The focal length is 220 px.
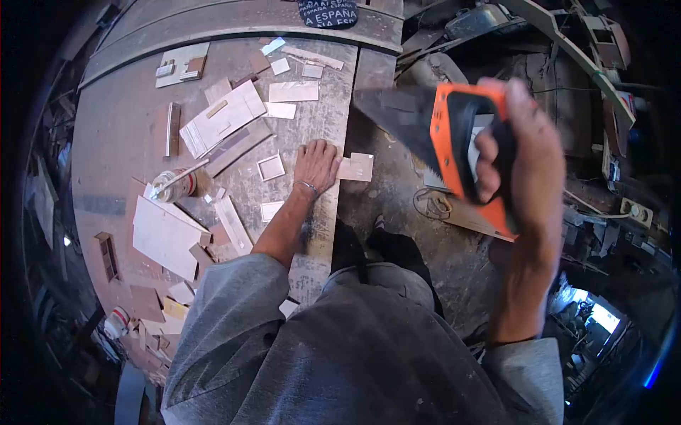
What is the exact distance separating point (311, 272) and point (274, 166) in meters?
0.321

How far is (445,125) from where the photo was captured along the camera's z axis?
20.3cm

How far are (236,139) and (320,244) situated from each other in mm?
364

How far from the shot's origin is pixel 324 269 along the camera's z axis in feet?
2.076

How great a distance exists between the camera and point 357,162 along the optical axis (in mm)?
561

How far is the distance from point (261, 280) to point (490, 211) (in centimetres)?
27.3

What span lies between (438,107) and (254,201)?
1.597ft

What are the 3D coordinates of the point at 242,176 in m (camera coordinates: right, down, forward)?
(-0.284, -0.112, 0.505)

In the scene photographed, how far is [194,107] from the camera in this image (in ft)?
1.348

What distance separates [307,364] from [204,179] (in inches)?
20.97

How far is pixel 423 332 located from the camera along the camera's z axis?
260 mm

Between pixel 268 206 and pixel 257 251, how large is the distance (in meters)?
0.232

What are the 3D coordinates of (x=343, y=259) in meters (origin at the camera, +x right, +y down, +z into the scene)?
(-0.062, 0.276, 1.504)

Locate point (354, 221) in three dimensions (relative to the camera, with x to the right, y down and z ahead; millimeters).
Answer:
(14, 10, 1422)

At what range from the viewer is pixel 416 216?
1.508m

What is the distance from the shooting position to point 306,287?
63.3 cm

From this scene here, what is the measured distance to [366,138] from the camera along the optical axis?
134.9 cm

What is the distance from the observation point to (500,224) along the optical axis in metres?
0.152
